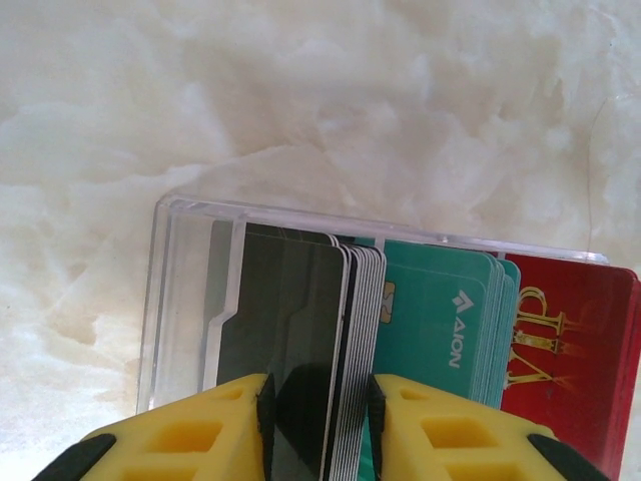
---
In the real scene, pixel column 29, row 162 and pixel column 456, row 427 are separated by 12.7cm, point to point.
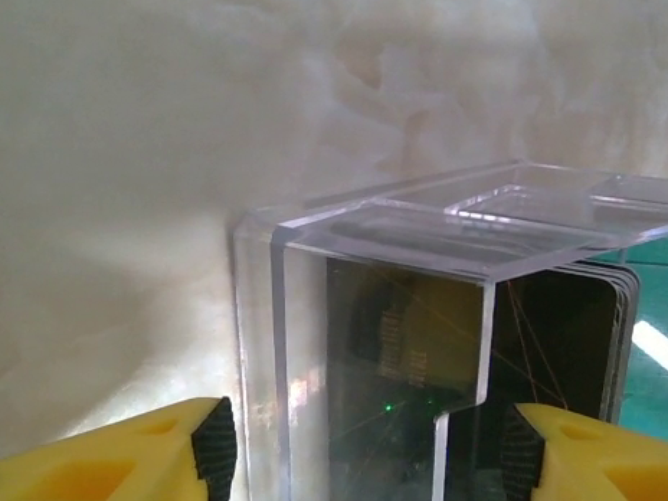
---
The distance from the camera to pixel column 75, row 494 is 7.5cm.
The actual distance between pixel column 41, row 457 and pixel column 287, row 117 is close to 6.8cm.
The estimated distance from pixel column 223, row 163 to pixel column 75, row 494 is 5.6cm.
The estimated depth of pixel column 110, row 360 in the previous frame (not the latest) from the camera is 12.3cm.
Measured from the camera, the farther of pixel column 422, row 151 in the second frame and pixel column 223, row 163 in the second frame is pixel column 422, row 151 in the second frame.
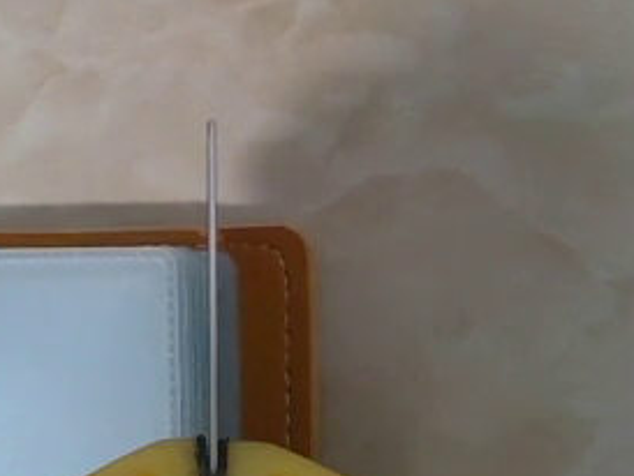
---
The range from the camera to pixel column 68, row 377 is 14.7cm.
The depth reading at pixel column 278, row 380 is 14.3cm.
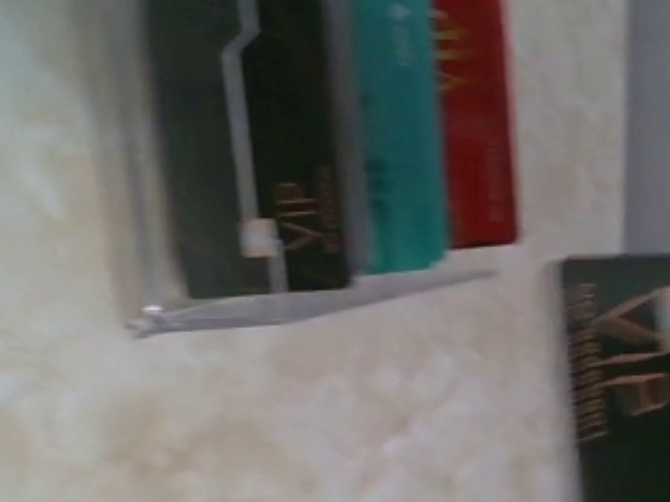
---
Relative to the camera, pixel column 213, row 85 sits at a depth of 25.5cm.
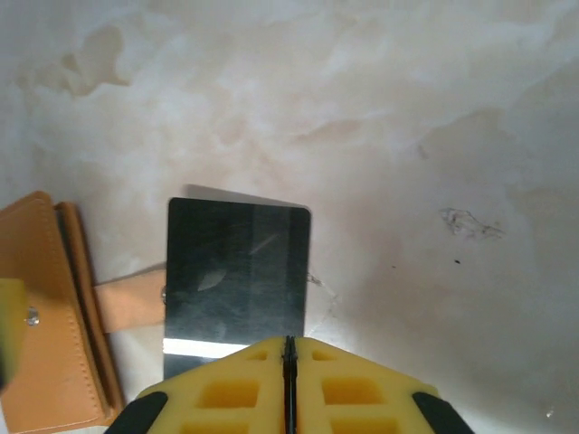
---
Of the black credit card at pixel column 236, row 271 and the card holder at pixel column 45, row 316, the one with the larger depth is the card holder.
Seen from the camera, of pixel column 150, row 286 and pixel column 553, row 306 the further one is pixel column 150, row 286.
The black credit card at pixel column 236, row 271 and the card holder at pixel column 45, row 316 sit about 10.0cm from each other.
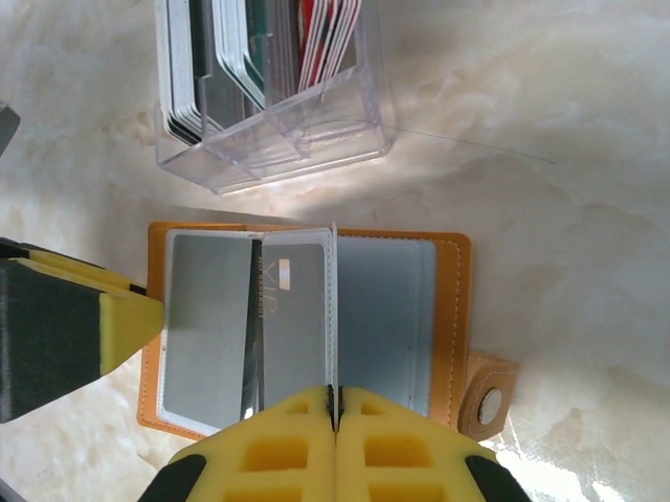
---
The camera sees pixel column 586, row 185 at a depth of 12.7cm.
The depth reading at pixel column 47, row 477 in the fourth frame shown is 23.3cm.
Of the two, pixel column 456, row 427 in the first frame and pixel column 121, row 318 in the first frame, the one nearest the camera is pixel column 456, row 427 in the first frame.
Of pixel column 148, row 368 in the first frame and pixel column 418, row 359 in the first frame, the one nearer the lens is pixel column 418, row 359 in the first frame.
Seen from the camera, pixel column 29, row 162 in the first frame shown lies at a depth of 11.0cm.
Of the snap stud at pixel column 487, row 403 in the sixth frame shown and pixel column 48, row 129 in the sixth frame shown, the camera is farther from pixel column 48, row 129 in the sixth frame shown.
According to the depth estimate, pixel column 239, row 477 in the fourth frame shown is 29.2cm from the camera.
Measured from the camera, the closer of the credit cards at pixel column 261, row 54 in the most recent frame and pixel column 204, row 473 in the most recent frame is pixel column 204, row 473 in the most recent frame.
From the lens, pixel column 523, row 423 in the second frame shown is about 8.4cm away.
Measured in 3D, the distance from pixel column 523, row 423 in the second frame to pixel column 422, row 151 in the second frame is 7.2cm.
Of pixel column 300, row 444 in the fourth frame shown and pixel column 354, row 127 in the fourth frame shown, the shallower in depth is pixel column 354, row 127 in the fourth frame shown.
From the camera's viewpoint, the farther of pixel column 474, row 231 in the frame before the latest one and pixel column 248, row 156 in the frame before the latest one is pixel column 248, row 156 in the frame before the latest one.
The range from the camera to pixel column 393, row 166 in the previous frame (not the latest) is 10.5cm.
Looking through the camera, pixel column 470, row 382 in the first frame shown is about 8.6cm away.
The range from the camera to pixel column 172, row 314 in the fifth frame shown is 13.2cm.
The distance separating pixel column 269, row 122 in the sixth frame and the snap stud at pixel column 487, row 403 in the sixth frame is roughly 11.2cm.
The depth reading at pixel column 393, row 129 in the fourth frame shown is 27.0cm.
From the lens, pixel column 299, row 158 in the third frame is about 14.7cm away.
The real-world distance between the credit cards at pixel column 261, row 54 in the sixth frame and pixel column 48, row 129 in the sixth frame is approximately 25.5cm.
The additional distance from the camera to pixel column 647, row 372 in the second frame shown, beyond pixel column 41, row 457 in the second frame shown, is 4.1cm.
